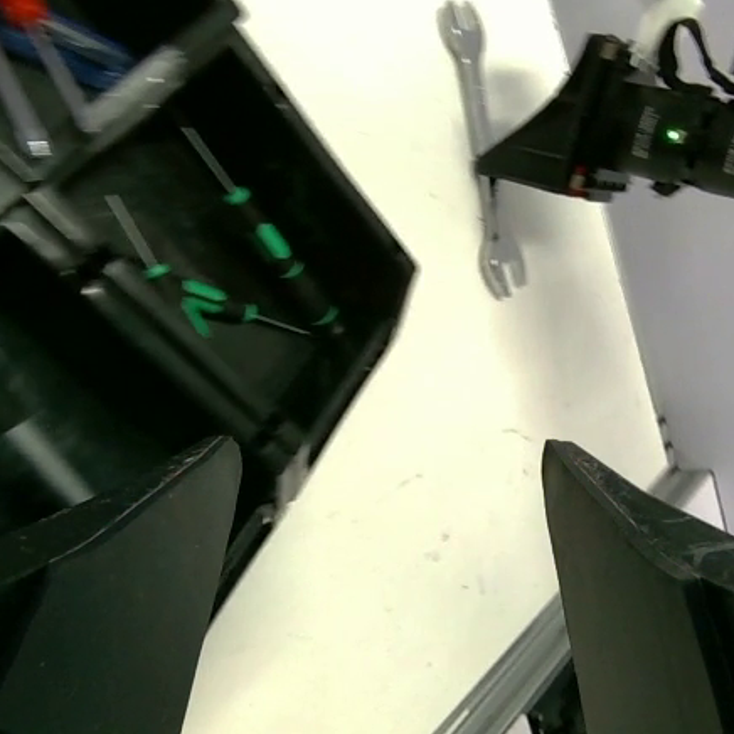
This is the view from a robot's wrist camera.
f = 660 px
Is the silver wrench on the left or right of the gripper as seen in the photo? right
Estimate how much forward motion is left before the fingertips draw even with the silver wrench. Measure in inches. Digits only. 12.4
